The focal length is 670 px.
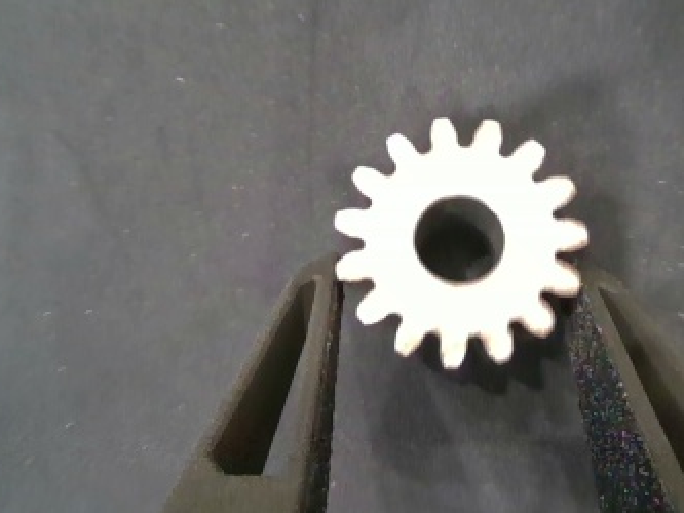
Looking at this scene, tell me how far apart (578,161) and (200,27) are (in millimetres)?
81

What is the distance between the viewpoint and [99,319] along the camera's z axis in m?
0.152

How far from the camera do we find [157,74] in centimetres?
14.4

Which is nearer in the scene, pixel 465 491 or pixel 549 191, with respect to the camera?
pixel 549 191

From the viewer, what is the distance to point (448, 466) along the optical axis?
14.4 cm

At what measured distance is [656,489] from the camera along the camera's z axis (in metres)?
0.074

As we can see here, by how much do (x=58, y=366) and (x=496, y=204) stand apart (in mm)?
105

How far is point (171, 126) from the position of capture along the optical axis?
0.474 feet

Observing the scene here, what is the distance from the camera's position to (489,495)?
14.4 centimetres

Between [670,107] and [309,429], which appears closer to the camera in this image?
[309,429]

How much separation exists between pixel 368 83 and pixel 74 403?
97 millimetres

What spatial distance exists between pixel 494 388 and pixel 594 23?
77 millimetres

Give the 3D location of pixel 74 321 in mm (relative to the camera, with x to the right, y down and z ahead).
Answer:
(-59, 15, 153)

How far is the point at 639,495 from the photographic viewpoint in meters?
0.080

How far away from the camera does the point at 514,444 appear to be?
0.142m

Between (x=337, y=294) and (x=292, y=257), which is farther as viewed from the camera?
(x=292, y=257)

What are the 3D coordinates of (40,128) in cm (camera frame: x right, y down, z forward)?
(-6.4, -2.7, 14.9)
